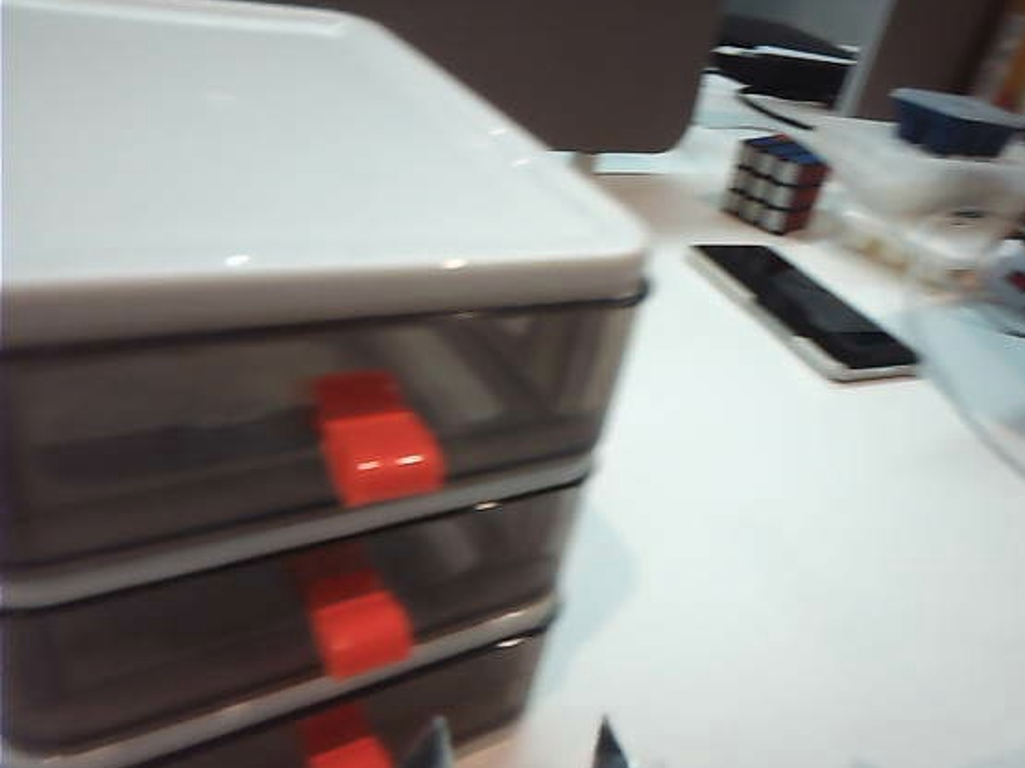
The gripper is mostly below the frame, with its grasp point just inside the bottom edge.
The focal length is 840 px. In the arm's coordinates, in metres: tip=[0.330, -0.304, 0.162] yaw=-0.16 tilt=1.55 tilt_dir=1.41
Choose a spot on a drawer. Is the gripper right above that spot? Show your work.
Drawer: at (277, 619)
Going straight down, the gripper lands: below the image
Offset right in the image ~ -0.051 m
Offset up in the image ~ 0.069 m
Image right, in the arm's axes = (cos(yaw), sin(yaw)) = (cos(-0.16), sin(-0.16)) = (0.987, -0.159)
Image up, in the arm's axes = (-sin(yaw), cos(yaw)) = (0.159, 0.987)
Move = offset right * image right + offset up * image up = -0.051 * (0.987, -0.159) + 0.069 * (0.159, 0.987) = (-0.039, 0.076) m
Goal = tip + move = (0.330, -0.304) + (-0.039, 0.076) = (0.291, -0.228) m
Length of the move = sqrt((-0.039)**2 + 0.076**2) = 0.085 m
Lined up (within 0.02 m)? 0.085 >= 0.02, so no
